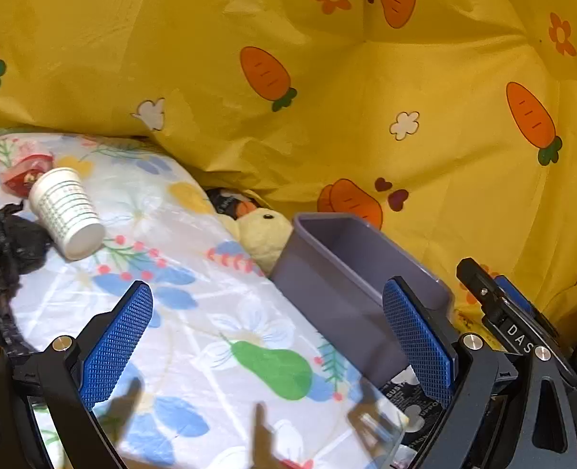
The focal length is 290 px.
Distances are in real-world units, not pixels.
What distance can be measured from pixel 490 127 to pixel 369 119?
10.23 inches

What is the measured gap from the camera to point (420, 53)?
469mm

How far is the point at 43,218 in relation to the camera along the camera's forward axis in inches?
8.17

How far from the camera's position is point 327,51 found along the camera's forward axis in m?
0.523

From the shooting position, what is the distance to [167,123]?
1.347 ft

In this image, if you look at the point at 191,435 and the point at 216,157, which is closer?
the point at 191,435

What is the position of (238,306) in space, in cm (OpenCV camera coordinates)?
(-5.2, 7.7, 30.1)

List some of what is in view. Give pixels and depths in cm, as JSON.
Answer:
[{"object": "yellow plush duck", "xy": [262, 234], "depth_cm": 49.9}, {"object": "bin", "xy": [348, 272], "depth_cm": 29.1}, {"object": "floral cloth", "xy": [224, 329], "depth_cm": 26.9}, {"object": "red wrapper", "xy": [26, 174], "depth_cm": 22.7}, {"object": "checked paper cup", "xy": [64, 210], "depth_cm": 21.1}, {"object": "yellow carrot-print sheet", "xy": [319, 67], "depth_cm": 54.4}]

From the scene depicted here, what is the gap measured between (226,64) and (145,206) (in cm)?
30.8

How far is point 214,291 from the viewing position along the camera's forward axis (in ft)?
0.989

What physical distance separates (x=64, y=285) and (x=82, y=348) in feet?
0.654

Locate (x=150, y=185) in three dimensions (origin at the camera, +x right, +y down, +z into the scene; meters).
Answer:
(-0.189, -0.064, 0.362)

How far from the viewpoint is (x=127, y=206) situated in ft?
1.047

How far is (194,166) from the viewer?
0.539 meters

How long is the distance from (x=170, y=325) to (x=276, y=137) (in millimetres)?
498

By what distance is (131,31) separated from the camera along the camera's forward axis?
0.255 m

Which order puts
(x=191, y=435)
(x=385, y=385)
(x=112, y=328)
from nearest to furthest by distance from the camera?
(x=112, y=328), (x=191, y=435), (x=385, y=385)
